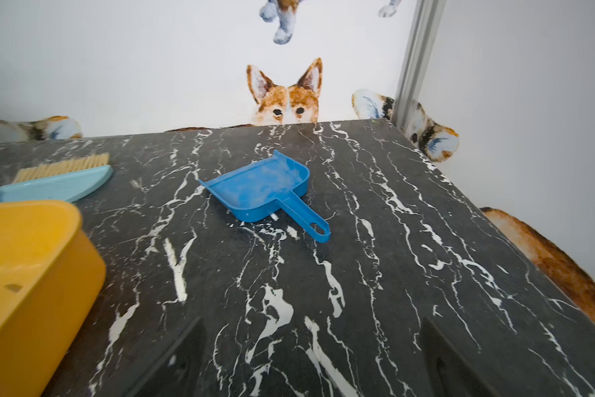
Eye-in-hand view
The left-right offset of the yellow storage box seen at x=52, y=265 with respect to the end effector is 171 mm to the left.
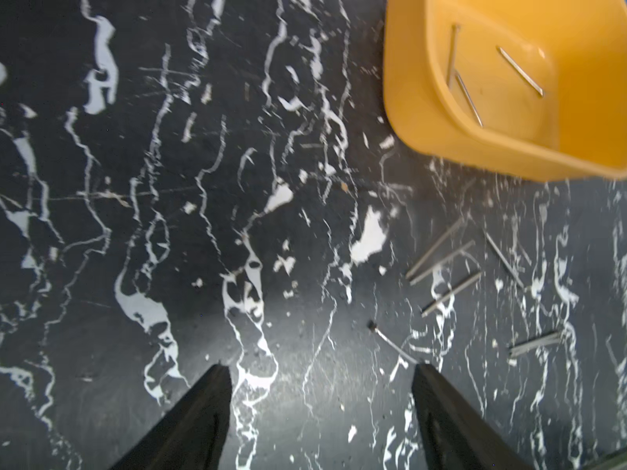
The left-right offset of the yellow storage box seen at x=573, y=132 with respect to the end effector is 255 mm to the right.
